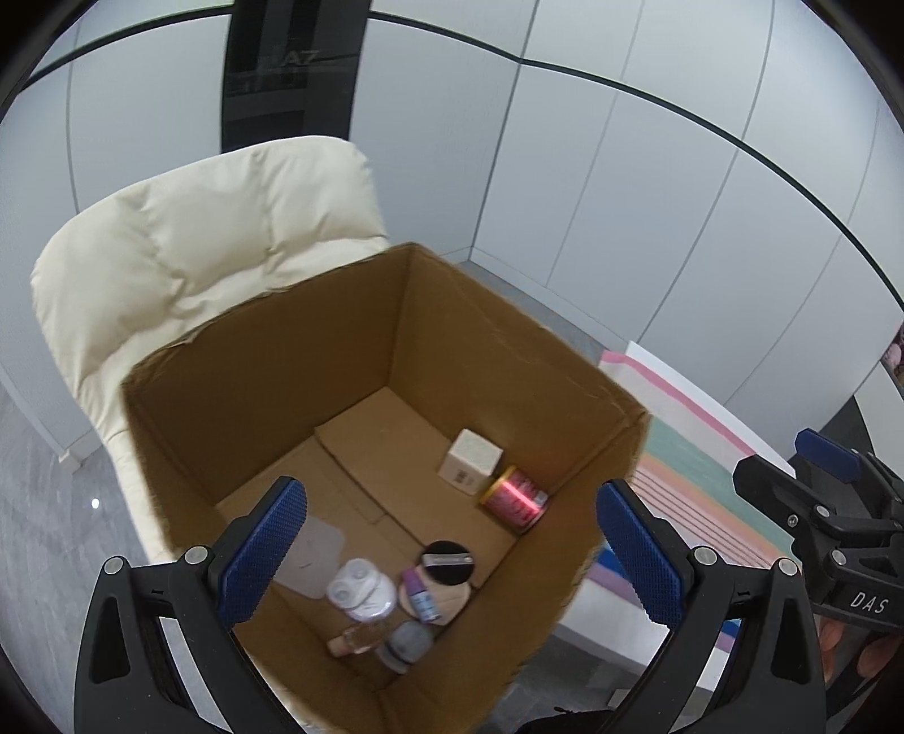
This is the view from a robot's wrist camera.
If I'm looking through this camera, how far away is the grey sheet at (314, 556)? About 28.3 centimetres.
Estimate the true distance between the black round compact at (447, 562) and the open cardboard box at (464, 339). About 22.5 centimetres.
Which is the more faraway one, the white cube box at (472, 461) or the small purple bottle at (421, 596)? The white cube box.
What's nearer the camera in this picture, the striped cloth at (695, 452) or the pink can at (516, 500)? The pink can.
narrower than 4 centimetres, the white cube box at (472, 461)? No.
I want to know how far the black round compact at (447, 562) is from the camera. About 30.9 centimetres.
